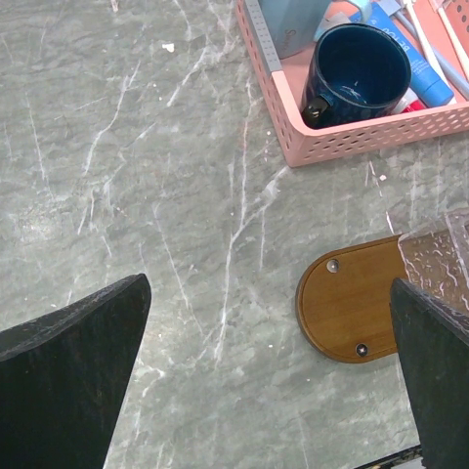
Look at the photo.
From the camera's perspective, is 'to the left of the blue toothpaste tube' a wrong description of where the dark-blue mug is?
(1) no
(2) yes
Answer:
(1) no
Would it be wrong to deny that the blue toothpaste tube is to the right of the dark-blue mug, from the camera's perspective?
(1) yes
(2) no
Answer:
(1) yes
